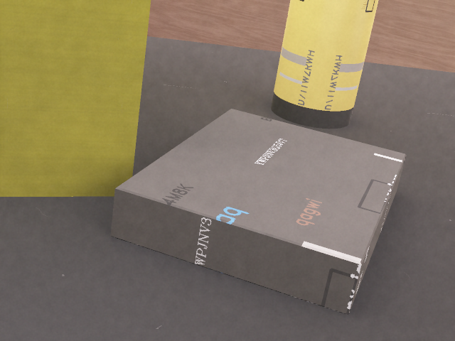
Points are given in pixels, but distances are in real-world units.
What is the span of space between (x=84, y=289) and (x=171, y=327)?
43 mm

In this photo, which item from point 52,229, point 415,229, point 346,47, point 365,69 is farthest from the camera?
point 365,69

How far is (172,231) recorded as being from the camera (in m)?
0.328

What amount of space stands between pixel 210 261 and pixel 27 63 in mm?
132

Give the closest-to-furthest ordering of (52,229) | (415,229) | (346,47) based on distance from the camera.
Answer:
(52,229), (415,229), (346,47)

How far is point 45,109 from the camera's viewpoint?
0.352 metres

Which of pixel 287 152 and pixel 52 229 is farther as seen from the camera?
pixel 287 152

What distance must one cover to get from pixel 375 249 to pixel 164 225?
0.120 meters

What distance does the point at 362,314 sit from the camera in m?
0.313

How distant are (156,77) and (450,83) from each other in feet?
1.135

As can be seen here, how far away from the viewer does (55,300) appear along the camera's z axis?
287 millimetres

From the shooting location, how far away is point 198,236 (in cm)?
32.4

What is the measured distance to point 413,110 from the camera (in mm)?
641

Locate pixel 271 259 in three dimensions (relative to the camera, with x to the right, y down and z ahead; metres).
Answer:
(0.020, 0.041, 0.314)

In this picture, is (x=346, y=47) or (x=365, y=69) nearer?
(x=346, y=47)

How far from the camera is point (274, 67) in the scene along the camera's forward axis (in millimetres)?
713

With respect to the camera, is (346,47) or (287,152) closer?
(287,152)

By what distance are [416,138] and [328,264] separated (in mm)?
289

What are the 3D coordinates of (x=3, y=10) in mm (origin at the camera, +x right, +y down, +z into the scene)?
(-106, -76, 326)

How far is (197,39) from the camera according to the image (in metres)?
3.112

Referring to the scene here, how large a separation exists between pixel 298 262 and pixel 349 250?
0.023 m

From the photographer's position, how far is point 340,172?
0.394 m

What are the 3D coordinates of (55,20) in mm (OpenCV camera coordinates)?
(-84, -73, 335)
